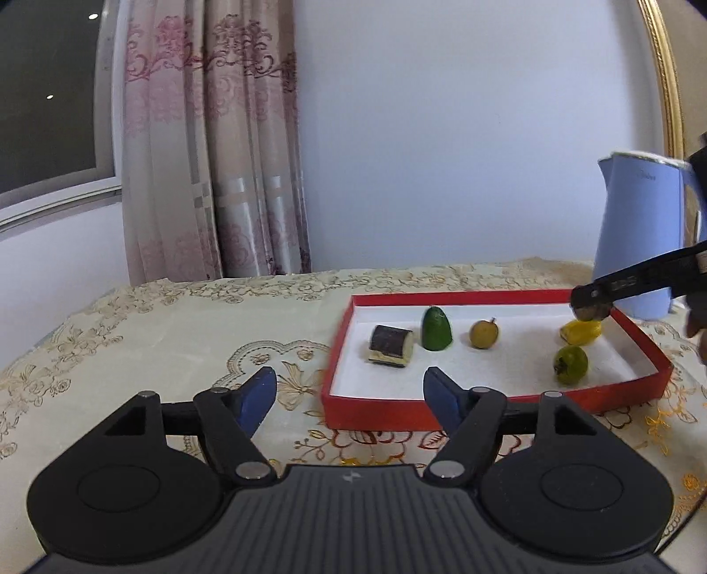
In a swap of the yellow fruit seen at 578,331 and the green avocado-shaped fruit seen at 435,330, is the green avocado-shaped fruit seen at 435,330's trip across the image toward the left or right? right
Cropping steadily from the left border, which object starts losing pixels first: the green avocado-shaped fruit seen at 435,330 or the yellow fruit seen at 578,331? the green avocado-shaped fruit
